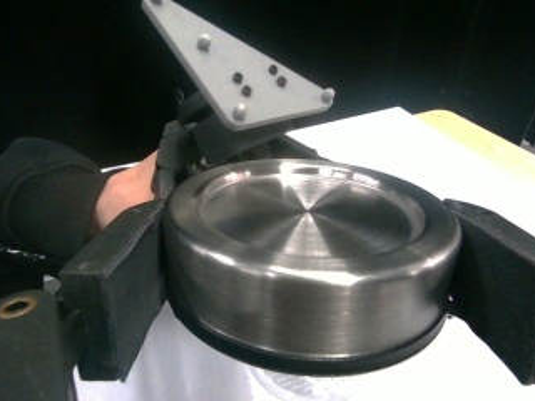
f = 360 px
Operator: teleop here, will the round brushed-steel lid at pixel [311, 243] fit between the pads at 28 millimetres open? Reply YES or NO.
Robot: NO.
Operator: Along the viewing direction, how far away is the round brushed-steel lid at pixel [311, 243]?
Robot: 8.3 centimetres.
